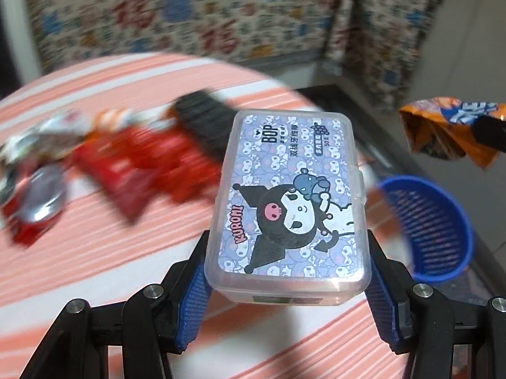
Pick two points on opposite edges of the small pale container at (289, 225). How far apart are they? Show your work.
Real size ~ 5.6 cm
Edge pixels: (215, 205), (364, 210)
Apparent size = sqrt((364 - 215)**2 + (210 - 205)**2) = 149 px
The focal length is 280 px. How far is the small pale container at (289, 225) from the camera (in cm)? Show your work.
Depth = focal length * real size / apparent size = 280 * 5.6 / 149 = 10.5 cm
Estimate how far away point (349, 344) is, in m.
0.177
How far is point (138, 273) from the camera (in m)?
0.180
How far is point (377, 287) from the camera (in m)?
0.088
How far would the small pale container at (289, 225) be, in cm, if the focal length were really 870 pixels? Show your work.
Depth = focal length * real size / apparent size = 870 * 5.6 / 149 = 32.7 cm
